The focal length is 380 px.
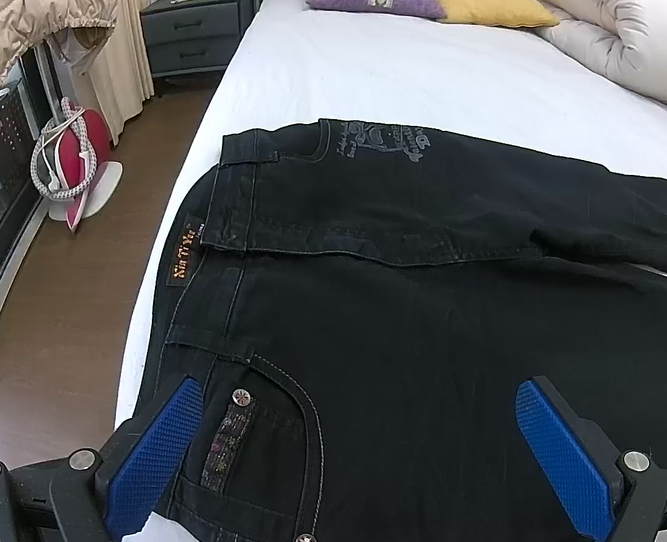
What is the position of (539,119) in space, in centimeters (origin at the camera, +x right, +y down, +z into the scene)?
(35.2, -26.5, 55.9)

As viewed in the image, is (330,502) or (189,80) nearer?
(330,502)

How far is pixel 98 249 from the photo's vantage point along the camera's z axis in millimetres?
1213

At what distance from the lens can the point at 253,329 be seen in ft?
0.878

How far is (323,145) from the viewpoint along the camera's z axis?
38.0 cm

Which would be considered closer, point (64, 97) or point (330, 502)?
point (330, 502)

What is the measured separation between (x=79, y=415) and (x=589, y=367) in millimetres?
1158

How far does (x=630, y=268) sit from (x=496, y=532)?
301 mm

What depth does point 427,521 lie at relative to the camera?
0.193 metres

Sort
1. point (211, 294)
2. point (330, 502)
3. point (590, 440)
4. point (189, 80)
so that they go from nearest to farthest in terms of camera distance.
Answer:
point (590, 440) → point (330, 502) → point (211, 294) → point (189, 80)

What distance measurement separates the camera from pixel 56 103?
3.678 feet

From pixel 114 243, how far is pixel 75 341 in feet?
1.301

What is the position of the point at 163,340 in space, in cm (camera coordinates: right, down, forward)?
(-12.5, 5.0, 25.9)

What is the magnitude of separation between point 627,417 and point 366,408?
0.703 ft

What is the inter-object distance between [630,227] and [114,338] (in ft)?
4.052

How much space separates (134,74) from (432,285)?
194.1 cm

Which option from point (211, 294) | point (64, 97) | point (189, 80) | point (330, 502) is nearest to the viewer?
point (330, 502)

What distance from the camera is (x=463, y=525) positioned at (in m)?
0.190

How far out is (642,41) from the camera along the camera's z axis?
0.678 meters

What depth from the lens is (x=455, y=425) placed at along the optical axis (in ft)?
0.764

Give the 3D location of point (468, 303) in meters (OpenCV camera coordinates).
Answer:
(0.105, 0.025, 0.287)

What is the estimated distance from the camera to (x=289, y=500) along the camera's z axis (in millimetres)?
201

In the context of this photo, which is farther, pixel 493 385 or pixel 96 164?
pixel 96 164
